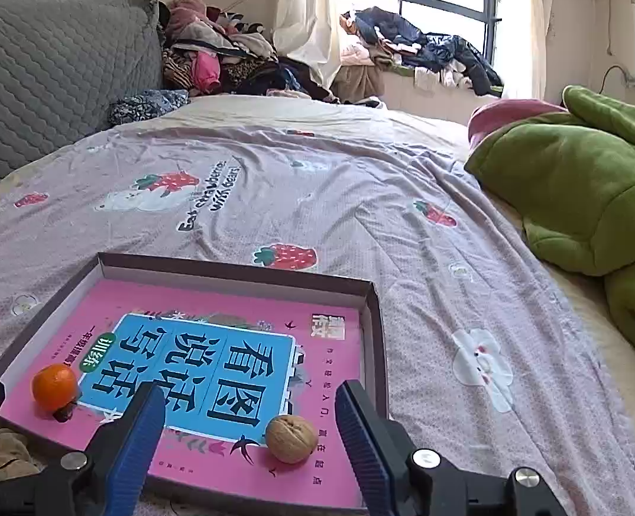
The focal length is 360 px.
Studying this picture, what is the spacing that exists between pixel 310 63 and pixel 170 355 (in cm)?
224.6

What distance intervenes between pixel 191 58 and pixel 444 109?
1880 mm

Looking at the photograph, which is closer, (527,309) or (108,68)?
(527,309)

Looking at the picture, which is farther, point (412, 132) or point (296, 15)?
point (296, 15)

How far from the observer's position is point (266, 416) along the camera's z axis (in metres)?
0.24

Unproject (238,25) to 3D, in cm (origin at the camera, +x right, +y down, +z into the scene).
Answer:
(-47.9, -169.5, 218.9)

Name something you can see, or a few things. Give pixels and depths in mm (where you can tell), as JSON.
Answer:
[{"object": "shallow brown box tray", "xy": [376, 329], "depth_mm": 305}, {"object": "green blanket", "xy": [622, 200]}, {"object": "tangerine", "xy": [54, 384], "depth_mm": 199}, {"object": "pink book", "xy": [332, 354], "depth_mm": 301}, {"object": "walnut", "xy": [291, 438], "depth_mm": 201}]

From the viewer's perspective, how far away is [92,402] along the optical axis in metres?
0.22

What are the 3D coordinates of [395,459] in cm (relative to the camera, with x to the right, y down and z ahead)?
(2.1, 4.8, 7.8)

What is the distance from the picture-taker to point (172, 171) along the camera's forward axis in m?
0.63

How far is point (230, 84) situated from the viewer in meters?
1.70

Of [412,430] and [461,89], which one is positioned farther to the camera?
[461,89]

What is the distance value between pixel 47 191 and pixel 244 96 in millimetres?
1209

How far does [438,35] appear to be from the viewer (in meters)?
2.57

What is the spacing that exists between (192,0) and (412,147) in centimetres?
168.4

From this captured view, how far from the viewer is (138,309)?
0.32 meters

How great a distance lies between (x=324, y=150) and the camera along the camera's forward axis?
2.606ft

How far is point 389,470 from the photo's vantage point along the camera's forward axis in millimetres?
74
